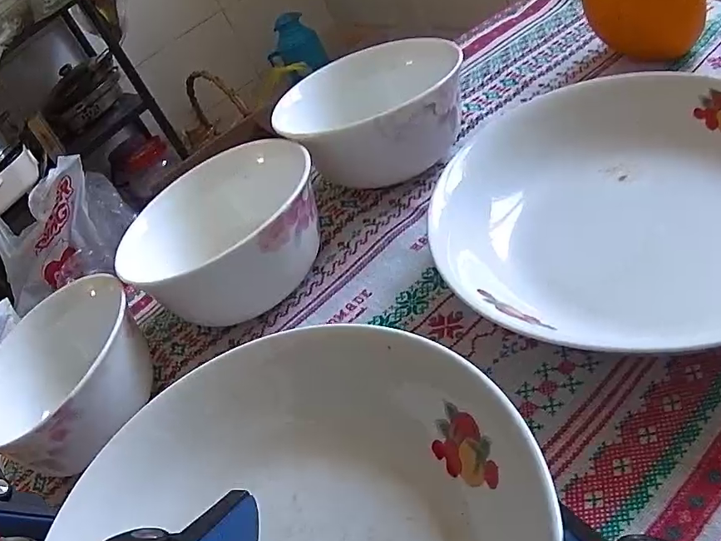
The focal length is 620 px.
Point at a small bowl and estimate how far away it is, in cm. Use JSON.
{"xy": [255, 237], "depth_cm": 25.7}
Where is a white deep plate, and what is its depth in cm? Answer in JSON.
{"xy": [597, 219], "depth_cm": 26.3}
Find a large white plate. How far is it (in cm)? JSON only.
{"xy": [398, 482], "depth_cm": 16.6}
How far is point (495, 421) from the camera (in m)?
0.14
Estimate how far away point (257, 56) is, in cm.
168.9
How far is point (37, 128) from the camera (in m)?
1.21
